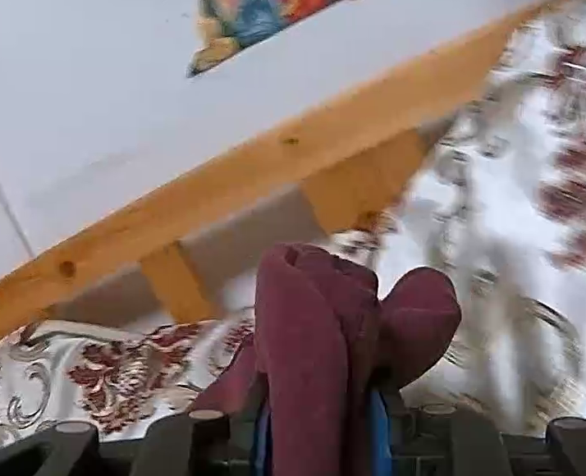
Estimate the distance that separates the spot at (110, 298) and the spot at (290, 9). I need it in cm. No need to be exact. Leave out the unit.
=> 36
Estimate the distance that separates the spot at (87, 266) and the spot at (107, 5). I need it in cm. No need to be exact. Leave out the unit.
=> 28
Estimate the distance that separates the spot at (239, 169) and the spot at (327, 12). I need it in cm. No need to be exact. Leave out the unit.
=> 18
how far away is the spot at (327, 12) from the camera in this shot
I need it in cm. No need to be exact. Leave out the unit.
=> 58
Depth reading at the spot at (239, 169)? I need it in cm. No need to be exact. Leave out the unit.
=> 57
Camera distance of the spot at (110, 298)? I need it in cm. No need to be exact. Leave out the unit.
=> 65
